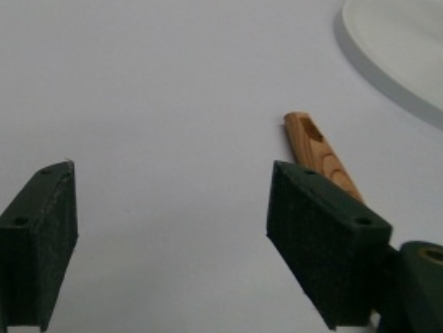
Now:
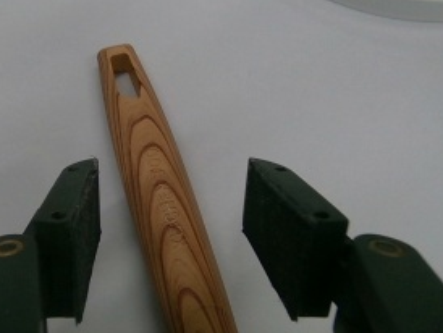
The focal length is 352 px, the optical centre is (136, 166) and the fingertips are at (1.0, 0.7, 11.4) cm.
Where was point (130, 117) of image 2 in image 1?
[319, 151]
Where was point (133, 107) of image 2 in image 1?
[320, 147]
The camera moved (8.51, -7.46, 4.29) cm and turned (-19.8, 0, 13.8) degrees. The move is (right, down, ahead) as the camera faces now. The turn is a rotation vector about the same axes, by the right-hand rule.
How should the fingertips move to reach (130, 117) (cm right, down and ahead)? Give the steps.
Same point in image 1: (319, 151)
Lens distortion: small
Corrected for the turn = (319, 151) rotated by (19.8, 0, -13.8) degrees = (312, -27)
Shift in x = 312 - 130 = 182 px
Pixels from centre = 312 - 136 = 176 px
Depth = (focal length * move right - pixels from centre * move ahead) / shift = (352 * 8.51 - 176 * 4.29) / 182 = (2995.52 - 755.04) / 182 = 2240.48 / 182 = 12.3 cm
Right of the camera = (x - centre x) * depth / focal length = (130 - 136) * 12.3 / 352 = -0.2 cm
Down from the camera = (y - centre y) * depth / focal length = (117 - 166) * 12.3 / 352 = -1.7 cm
Offset = (right, down, depth) - fingertips = (-0.2, -1.7, 12.3) - (1.0, 0.7, 11.4) = (-1.2, -2.4, 0.9) cm
Between the fingers? no
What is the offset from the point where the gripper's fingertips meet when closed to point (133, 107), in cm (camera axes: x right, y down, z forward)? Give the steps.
Same point in image 1: (320, 147)
Lens distortion: small
Corrected for the turn = (320, 147) rotated by (19.8, 0, -13.8) degrees = (313, -32)
Shift in x = 313 - 133 = 180 px
Pixels from centre = 313 - 136 = 177 px
Depth = (focal length * move right - pixels from centre * move ahead) / shift = (352 * 8.51 - 177 * 4.29) / 180 = (2995.52 - 759.33) / 180 = 2236.19 / 180 = 12.4 cm
Right of the camera = (x - centre x) * depth / focal length = (133 - 136) * 12.4 / 352 = -0.1 cm
Down from the camera = (y - centre y) * depth / focal length = (107 - 166) * 12.4 / 352 = -2.1 cm
Offset = (right, down, depth) - fingertips = (-0.1, -2.1, 12.4) - (1.0, 0.7, 11.4) = (-1.1, -2.8, 1.0) cm
Between the fingers? no
